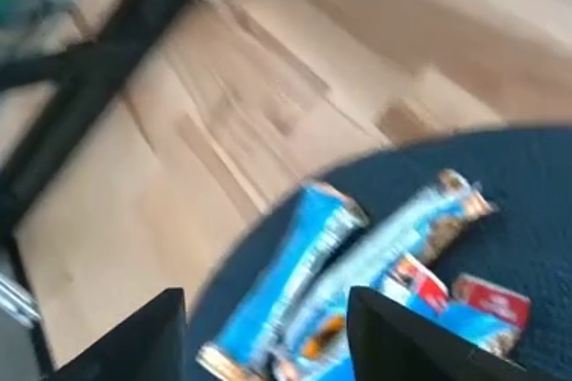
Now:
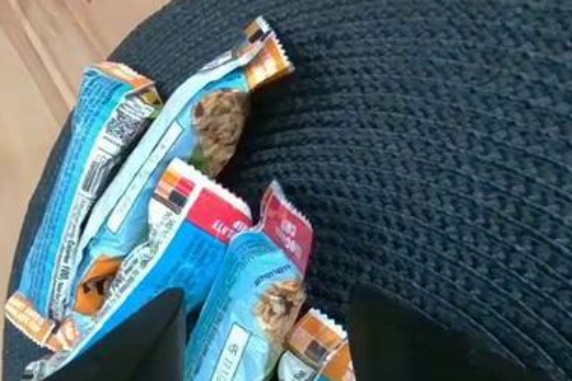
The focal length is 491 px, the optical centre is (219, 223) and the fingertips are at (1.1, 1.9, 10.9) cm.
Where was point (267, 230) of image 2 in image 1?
[472, 304]
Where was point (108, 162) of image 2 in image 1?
[326, 251]
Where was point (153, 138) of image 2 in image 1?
[387, 237]
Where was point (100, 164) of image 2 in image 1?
[320, 251]
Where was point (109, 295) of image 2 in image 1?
[336, 345]
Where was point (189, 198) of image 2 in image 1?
[415, 280]
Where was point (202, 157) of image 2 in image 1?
[422, 255]
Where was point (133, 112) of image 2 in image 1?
[345, 219]
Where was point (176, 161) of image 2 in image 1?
[407, 254]
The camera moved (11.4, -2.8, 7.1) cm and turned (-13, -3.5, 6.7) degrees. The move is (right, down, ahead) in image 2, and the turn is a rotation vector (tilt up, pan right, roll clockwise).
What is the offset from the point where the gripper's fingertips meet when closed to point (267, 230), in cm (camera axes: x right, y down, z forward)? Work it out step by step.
Same point in image 1: (472, 304)
Lens distortion: small
With the camera's turn undone = (472, 304) rotated by (13, 3.5, -6.7) degrees = (511, 160)
Disparity in x = 511 - 267 = 244 px
Pixels from centre = 511 - 219 = 292 px
Depth = (focal length * move right - pixels from centre * move ahead) / disparity = (491 * 11.4 - 292 * 7.1) / 244 = (5597.4 - 2073.2) / 244 = 3524.2 / 244 = 14.4 cm
Right of the camera = (x - centre x) * depth / focal length = (267 - 219) * 14.4 / 491 = 1.4 cm
Down from the camera = (y - centre y) * depth / focal length = (230 - 223) * 14.4 / 491 = 0.2 cm
Offset = (right, down, depth) - fingertips = (1.4, 0.2, 14.4) - (1.1, 1.9, 10.9) = (0.3, -1.7, 3.5) cm
Between the fingers? no
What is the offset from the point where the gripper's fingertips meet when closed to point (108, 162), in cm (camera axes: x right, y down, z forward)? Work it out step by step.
Same point in image 1: (326, 251)
Lens distortion: small
With the camera's turn undone = (326, 251) rotated by (13, 3.5, -6.7) degrees = (356, 124)
Disparity in x = 356 - 108 = 248 px
Pixels from centre = 356 - 219 = 137 px
Depth = (focal length * move right - pixels from centre * move ahead) / disparity = (491 * 11.4 - 137 * 7.1) / 248 = (5597.4 - 972.7) / 248 = 4624.7 / 248 = 18.6 cm
Right of the camera = (x - centre x) * depth / focal length = (108 - 219) * 18.6 / 491 = -4.2 cm
Down from the camera = (y - centre y) * depth / focal length = (162 - 223) * 18.6 / 491 = -2.3 cm
Offset = (right, down, depth) - fingertips = (-4.2, -2.3, 18.6) - (1.1, 1.9, 10.9) = (-5.3, -4.2, 7.7) cm
Between the fingers? no
